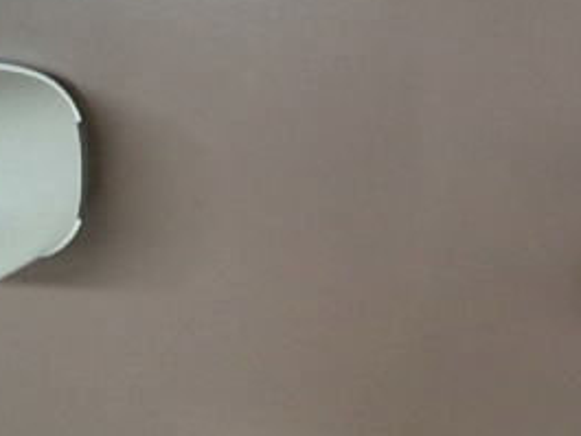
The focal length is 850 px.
> Could you check if the spot at (268, 33) is closer to the camera than 1000mm?
yes
> please estimate depth for the spot at (233, 327)
651mm
> Quick one: depth of the spot at (9, 125)?
543mm
> Estimate the camera's range to the spot at (196, 189).
632mm
> Along the viewing direction, how far away is the spot at (14, 404)?
698mm
> What distance is there between the spot at (325, 55) and the spot at (233, 327)?
213mm
> How far does the camera sit from the spot at (325, 55)?
592mm
> The spot at (549, 434) is how far from the camera?
625mm
